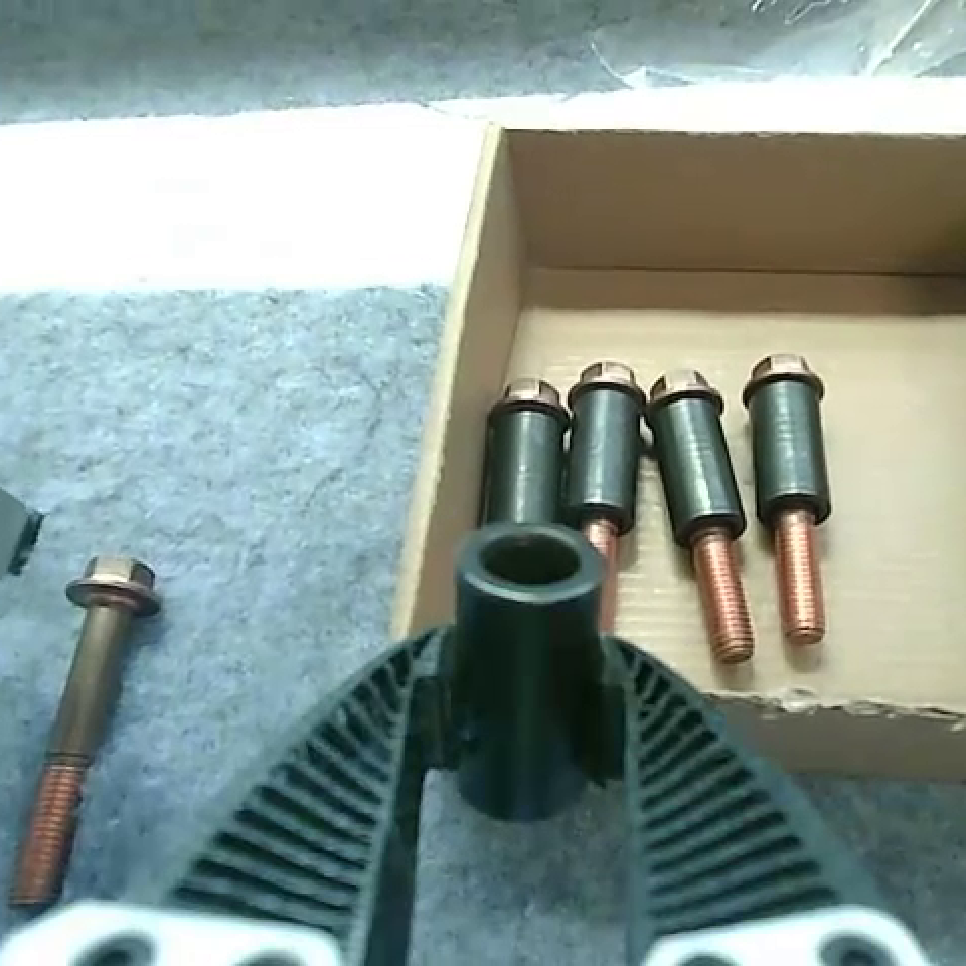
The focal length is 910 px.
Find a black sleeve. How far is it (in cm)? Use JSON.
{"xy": [526, 606], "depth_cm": 10.4}
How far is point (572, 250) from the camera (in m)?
0.27
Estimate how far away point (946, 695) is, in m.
0.20
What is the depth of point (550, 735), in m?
0.11
